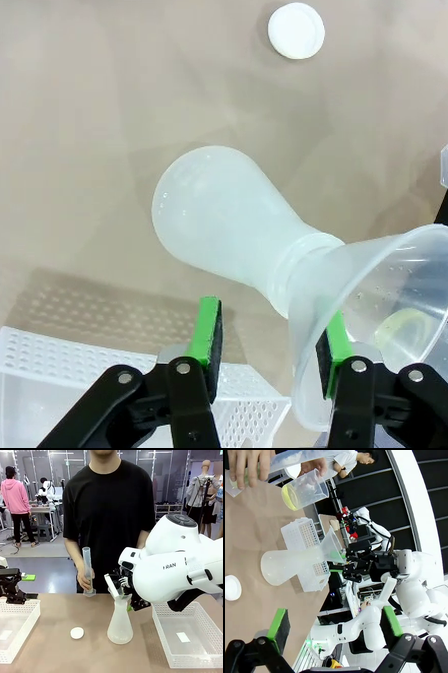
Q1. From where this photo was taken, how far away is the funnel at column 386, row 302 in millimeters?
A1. Roughly 166 millimeters from the viewpoint.

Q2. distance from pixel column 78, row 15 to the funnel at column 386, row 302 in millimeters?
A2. approx 289 millimeters

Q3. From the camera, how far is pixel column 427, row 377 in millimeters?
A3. Roughly 86 millimeters.

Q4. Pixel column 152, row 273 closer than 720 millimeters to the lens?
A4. Yes

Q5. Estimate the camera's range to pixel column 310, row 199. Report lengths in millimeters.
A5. Estimated at 362 millimeters.

